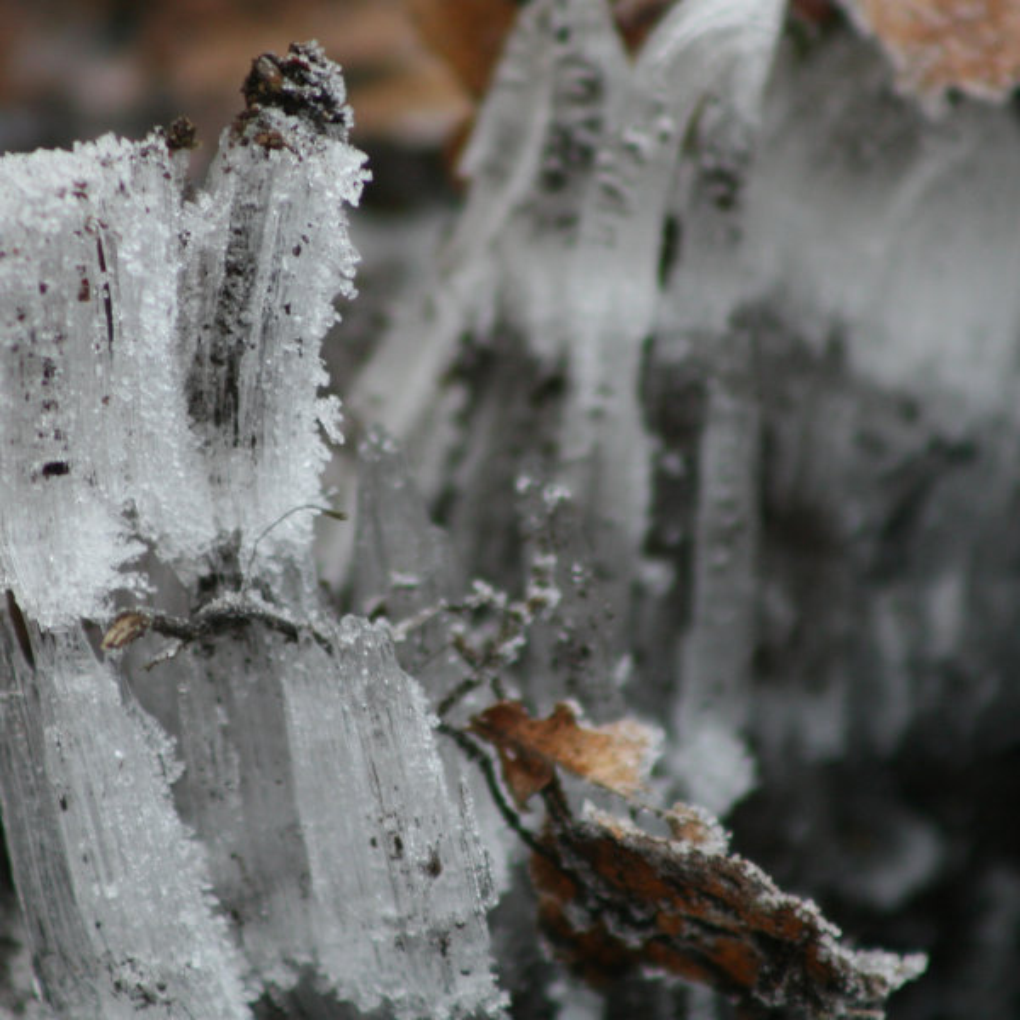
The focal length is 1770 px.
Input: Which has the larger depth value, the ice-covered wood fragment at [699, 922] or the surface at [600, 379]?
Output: The surface at [600, 379]
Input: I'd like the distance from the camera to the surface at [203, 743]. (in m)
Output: 0.128 metres
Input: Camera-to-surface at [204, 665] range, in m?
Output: 0.128 metres
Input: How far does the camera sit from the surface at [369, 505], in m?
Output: 0.144 metres
